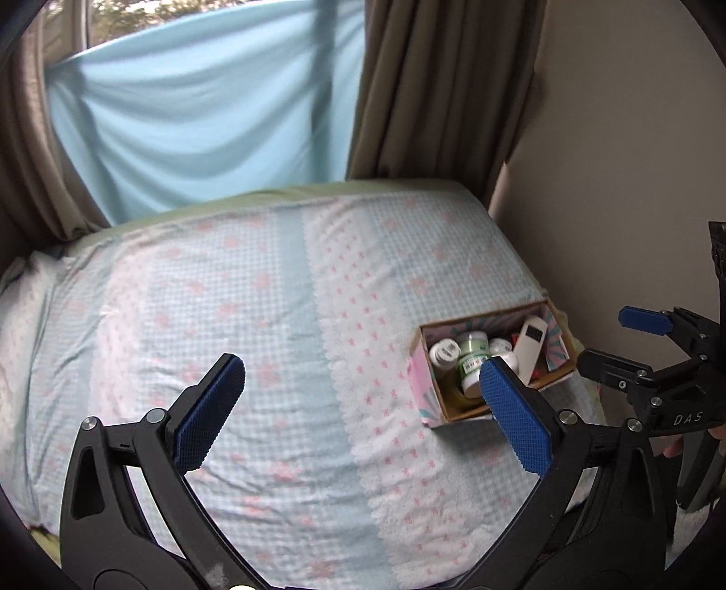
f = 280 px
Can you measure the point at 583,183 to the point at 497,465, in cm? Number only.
75.8
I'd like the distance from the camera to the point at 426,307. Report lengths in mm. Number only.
598
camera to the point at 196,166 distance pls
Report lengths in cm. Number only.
85.0
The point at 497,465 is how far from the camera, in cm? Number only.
38.3
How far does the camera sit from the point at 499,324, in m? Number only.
0.517
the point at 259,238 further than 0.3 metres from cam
Yes
